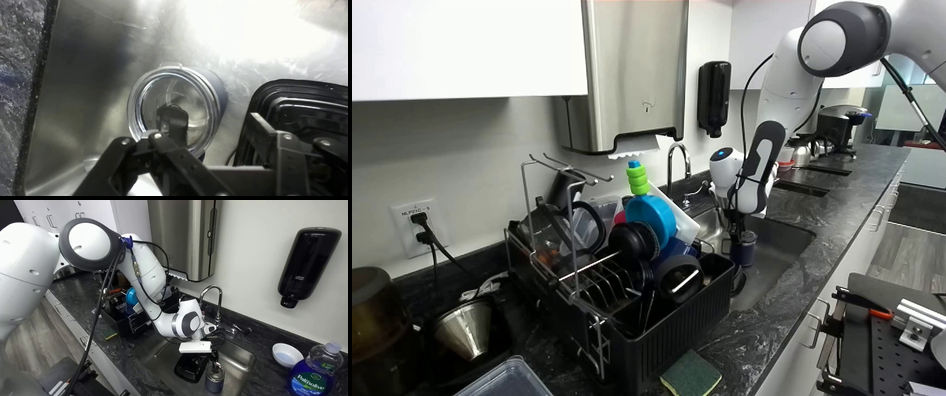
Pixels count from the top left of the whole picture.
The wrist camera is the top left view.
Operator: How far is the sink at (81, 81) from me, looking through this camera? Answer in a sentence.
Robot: The sink at (81, 81) sits 261 millimetres from the camera.
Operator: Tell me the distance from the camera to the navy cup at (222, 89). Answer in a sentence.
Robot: Relative to the camera, the navy cup at (222, 89) sits at a depth of 262 millimetres.
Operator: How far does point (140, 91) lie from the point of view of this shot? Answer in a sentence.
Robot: The estimated depth of point (140, 91) from the camera is 201 millimetres.
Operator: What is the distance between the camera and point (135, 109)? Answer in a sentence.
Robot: From the lens, point (135, 109) is about 206 millimetres away.
